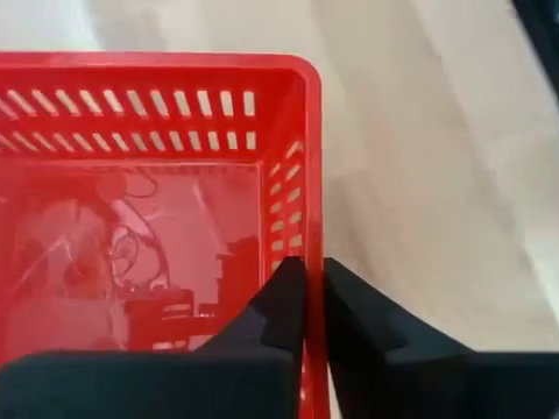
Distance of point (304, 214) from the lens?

Depth: 10.0 cm.

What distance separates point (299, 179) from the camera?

Roughly 10.8 cm from the viewpoint.

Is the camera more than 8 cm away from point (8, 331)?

Yes.

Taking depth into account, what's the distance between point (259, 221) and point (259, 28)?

Somewhere around 8.5 cm.

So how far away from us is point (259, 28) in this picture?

About 16.5 cm.

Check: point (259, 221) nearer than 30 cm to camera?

Yes.

